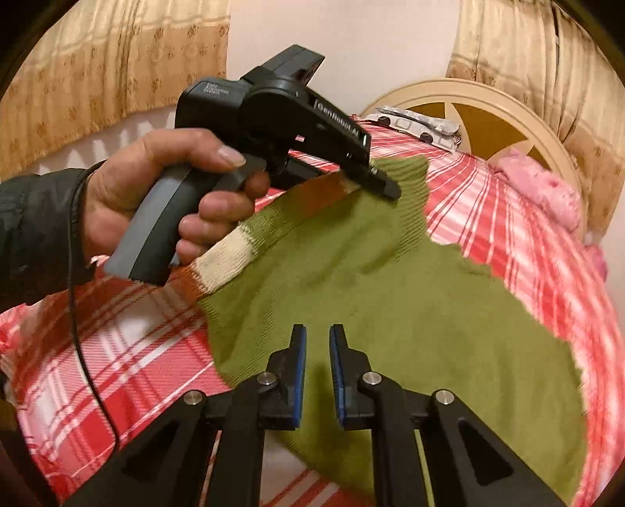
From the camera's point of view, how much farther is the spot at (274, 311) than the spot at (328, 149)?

Approximately 2.7 cm.

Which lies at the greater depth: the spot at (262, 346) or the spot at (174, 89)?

The spot at (174, 89) is further away.

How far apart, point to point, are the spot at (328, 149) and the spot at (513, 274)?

~35.2 cm

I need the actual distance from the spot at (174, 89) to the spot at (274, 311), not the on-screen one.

I get 146.8 cm.

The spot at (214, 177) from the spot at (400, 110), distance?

Looks like 146.5 cm.

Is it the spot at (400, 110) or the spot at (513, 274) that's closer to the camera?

The spot at (513, 274), I think.

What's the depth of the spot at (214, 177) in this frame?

Close to 12.4 cm.

